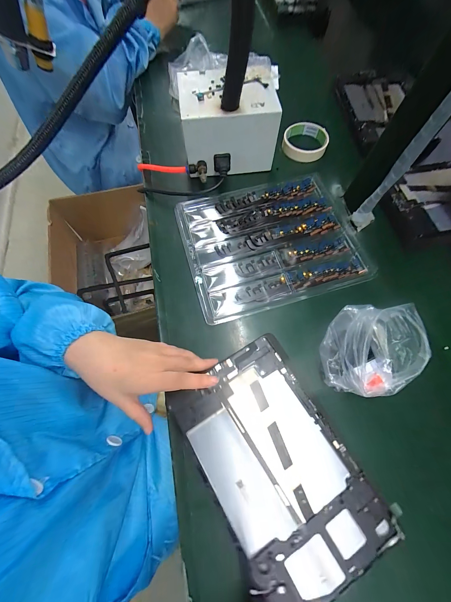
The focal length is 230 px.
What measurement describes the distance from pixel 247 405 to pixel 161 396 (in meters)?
0.218

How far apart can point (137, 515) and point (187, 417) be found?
0.196m

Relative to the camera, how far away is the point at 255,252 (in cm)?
37.0

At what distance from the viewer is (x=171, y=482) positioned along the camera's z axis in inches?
13.98

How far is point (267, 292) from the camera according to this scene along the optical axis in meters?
0.352

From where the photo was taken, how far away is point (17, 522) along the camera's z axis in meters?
0.169

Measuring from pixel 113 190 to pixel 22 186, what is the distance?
0.878 m

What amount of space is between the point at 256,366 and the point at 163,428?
21.1cm

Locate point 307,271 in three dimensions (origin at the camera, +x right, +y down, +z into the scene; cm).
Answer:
(13.0, -4.6, 36.6)

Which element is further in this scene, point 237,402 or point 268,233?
point 268,233

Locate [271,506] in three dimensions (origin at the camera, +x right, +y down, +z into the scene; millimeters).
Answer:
(49, 218, 244)

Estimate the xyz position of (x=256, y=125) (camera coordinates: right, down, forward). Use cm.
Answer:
(4.9, -28.1, 36.8)

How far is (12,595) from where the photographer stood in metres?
0.157

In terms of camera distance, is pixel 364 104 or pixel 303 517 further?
pixel 364 104

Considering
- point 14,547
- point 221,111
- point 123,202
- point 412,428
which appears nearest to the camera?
point 14,547

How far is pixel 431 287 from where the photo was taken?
360 mm

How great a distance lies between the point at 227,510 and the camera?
24.0 centimetres

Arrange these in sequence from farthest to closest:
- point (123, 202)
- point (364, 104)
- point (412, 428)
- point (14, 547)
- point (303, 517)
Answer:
1. point (123, 202)
2. point (364, 104)
3. point (412, 428)
4. point (303, 517)
5. point (14, 547)

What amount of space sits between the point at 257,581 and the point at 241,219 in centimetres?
44.2

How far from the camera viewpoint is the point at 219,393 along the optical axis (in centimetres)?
28.1

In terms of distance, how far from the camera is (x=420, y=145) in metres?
0.279

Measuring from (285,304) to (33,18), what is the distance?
433mm

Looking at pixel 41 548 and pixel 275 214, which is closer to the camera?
pixel 41 548
